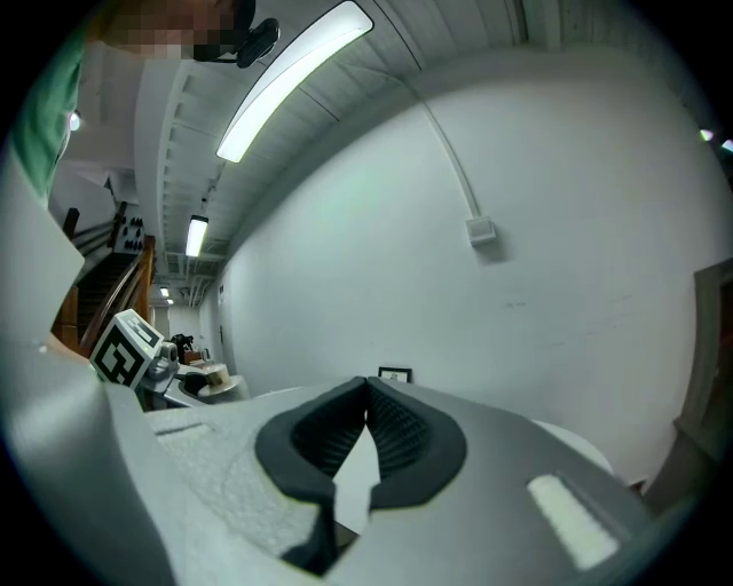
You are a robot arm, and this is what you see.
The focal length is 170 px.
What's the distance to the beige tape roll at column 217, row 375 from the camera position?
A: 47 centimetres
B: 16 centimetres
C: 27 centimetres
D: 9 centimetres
B
